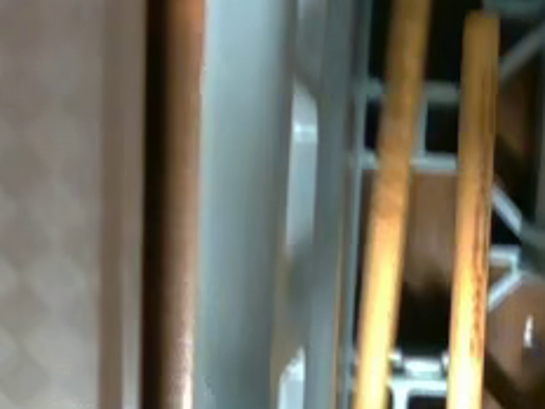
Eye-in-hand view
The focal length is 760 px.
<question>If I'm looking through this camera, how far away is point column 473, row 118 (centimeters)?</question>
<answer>16.7 cm</answer>
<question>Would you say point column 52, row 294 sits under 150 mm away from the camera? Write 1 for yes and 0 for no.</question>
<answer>0</answer>
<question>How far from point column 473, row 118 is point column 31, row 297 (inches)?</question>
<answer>4.6 in</answer>
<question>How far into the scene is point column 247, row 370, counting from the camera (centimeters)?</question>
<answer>9.4 cm</answer>
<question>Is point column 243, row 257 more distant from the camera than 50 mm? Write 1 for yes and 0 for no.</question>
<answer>1</answer>
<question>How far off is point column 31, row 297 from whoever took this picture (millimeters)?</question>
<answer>200 mm</answer>
